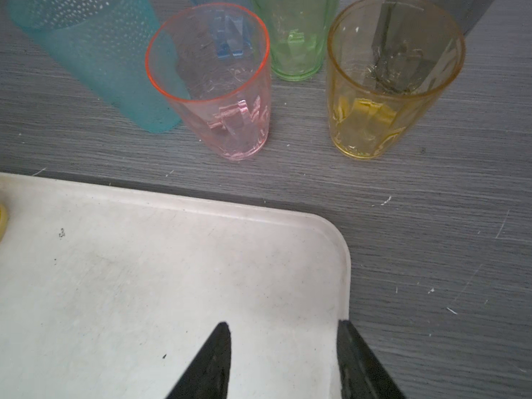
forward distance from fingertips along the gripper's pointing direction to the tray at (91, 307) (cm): 7
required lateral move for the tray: left
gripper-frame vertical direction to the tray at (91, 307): down
